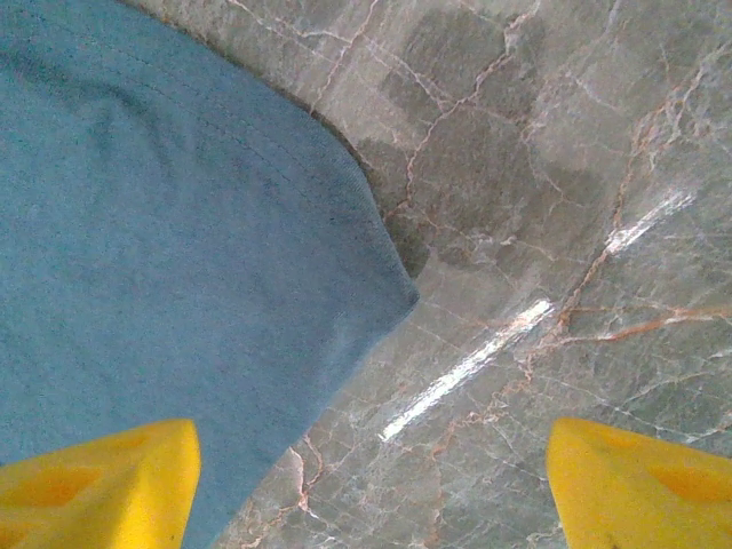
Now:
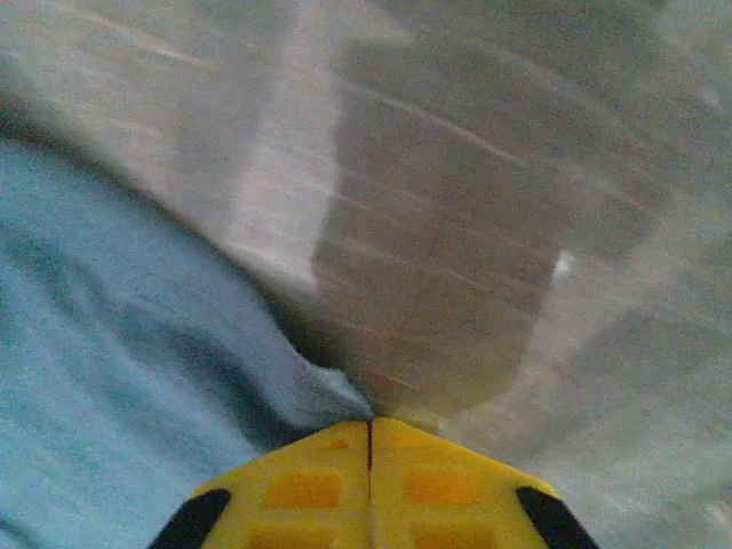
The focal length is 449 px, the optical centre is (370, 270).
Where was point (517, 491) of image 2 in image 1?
on the gripper
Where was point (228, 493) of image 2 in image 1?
on the gripper
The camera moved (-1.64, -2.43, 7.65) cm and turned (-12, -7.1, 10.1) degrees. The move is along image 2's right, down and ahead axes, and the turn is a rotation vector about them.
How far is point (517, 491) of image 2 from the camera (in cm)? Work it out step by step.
Same point in image 1: it moves with the camera, so can't triangulate
Estimated depth ≈ 6.3 cm
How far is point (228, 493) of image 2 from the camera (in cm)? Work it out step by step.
Same point in image 1: it moves with the camera, so can't triangulate
Estimated depth ≈ 6.3 cm
